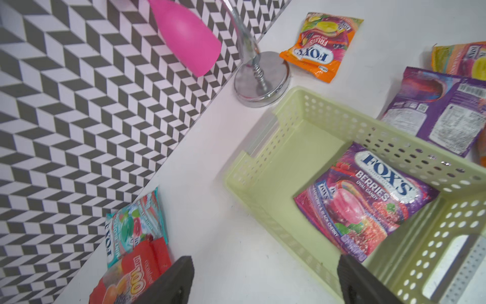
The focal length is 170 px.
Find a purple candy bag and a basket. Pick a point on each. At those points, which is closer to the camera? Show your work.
Purple candy bag: at (363, 197), depth: about 26.0 cm
Basket: at (312, 128), depth: about 35.7 cm
Compare the depths: 26.0 < 35.7
Closer: purple candy bag
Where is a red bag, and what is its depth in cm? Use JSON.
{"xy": [147, 254], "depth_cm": 33.8}
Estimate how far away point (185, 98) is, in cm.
45.1
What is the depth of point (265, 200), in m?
0.335
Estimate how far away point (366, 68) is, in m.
0.362
